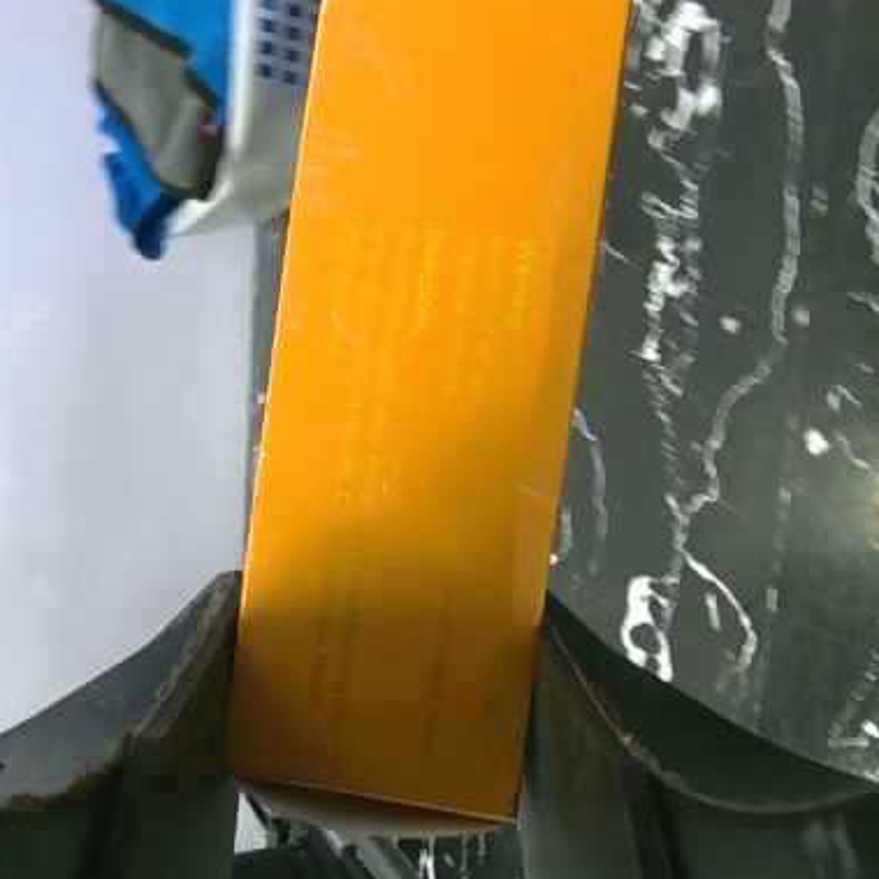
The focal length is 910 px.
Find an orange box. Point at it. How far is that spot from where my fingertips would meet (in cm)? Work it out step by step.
Where the fingertips would meet: at (381, 587), depth ≈ 14.9 cm
Orange box: at (467, 75), depth ≈ 11.3 cm
Ahead = object depth − fingertip depth = 11.3 − 14.9 = -3.6 cm
Right of the fingertips ≈ 1.1 cm
Down from the fingertips ≈ -6.9 cm
Total distance = √(ahead² + right² + down²) = √((-3.6)² + 1.1² + (-6.9)²) = 7.9 cm
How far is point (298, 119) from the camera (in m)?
0.441
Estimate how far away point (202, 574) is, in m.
0.864
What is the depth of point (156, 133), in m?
0.529
